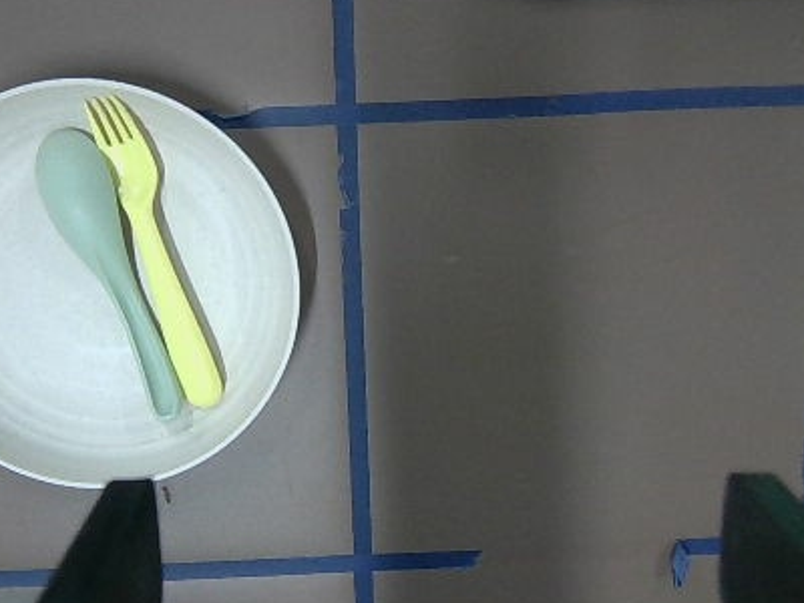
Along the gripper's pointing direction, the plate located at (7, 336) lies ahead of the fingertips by 29.8 cm.
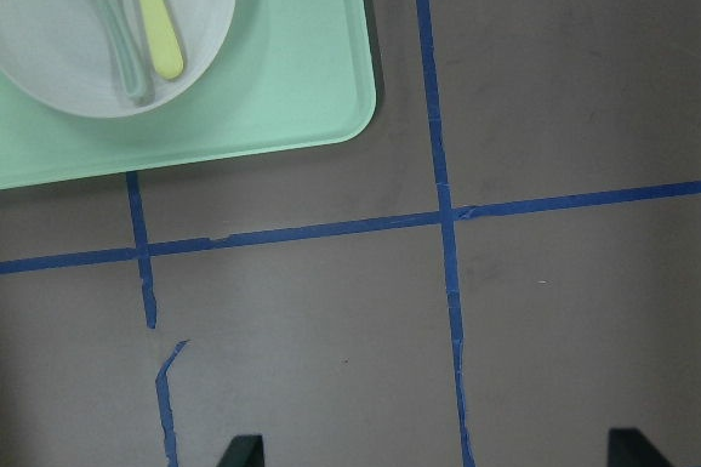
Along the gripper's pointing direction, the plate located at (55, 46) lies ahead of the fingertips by 28.1 cm.
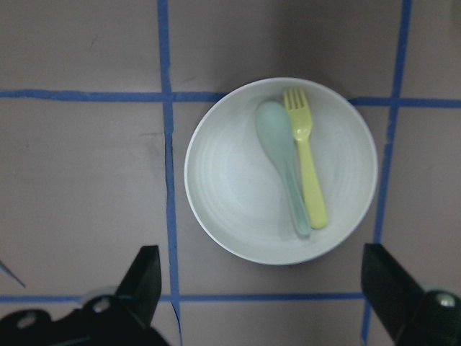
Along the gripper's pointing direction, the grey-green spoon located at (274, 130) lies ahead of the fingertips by 20.2 cm.
